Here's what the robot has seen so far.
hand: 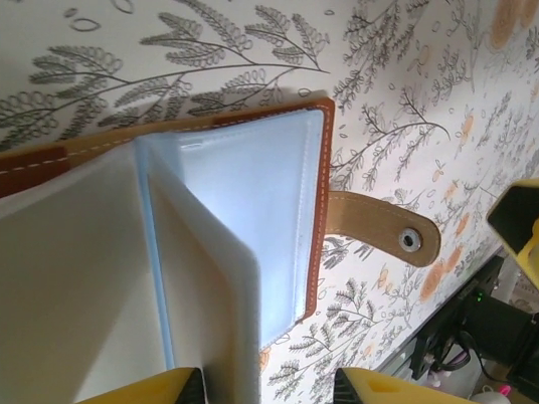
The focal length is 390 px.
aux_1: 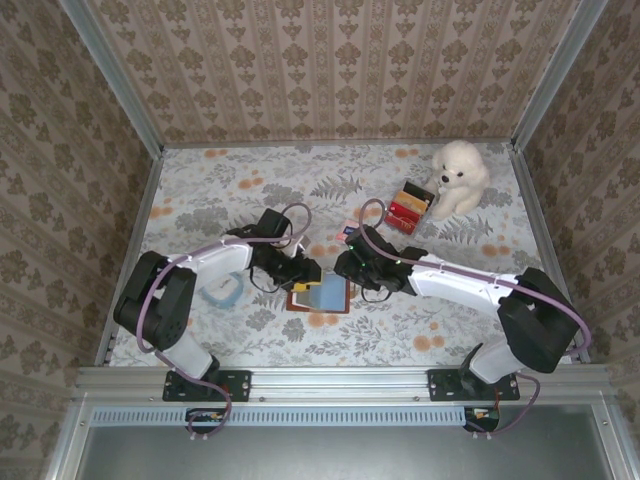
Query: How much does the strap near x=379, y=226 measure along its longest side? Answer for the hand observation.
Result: around 5.0 cm
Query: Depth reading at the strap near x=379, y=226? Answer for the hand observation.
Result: around 16.1 cm
